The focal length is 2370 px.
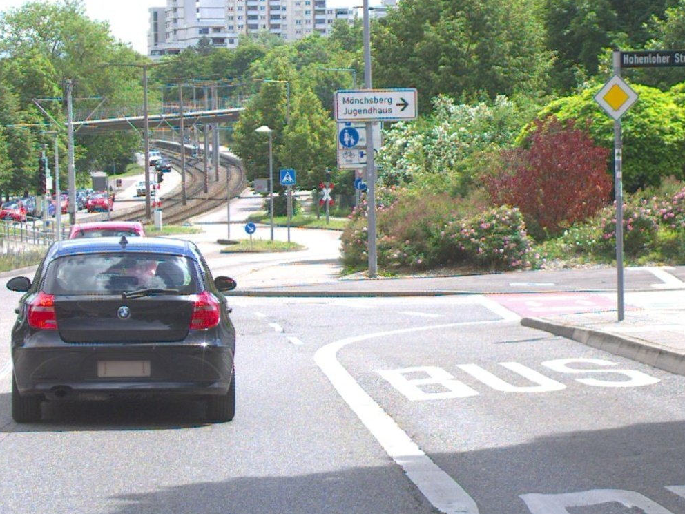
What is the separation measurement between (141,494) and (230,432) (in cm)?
400

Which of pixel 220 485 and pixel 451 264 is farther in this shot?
pixel 451 264

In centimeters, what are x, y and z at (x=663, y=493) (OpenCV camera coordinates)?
(176, 129, 1304)

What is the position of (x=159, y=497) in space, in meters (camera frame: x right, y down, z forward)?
(-1.02, 1.33, 13.22)

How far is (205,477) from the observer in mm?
14197

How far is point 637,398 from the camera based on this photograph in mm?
18878

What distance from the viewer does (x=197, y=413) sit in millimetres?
18750

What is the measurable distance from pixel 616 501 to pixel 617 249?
33800 mm

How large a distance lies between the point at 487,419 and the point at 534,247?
27883mm

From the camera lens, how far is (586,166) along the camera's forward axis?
4823cm

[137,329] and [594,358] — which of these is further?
[594,358]

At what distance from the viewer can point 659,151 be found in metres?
56.7

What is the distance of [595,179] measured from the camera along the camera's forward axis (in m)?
48.4

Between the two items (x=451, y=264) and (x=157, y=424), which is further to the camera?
(x=451, y=264)

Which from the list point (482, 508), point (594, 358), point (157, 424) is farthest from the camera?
point (594, 358)

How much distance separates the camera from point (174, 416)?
61.0 feet

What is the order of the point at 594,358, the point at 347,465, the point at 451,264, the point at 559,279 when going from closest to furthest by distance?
the point at 347,465, the point at 594,358, the point at 559,279, the point at 451,264

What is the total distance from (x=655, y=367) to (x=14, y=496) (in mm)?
10008

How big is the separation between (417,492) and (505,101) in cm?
5586

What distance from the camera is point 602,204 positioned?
4866 cm

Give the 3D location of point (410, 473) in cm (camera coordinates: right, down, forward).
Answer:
(41, 132, 1447)

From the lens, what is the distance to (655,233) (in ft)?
152

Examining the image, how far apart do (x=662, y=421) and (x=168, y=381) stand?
3.56 m
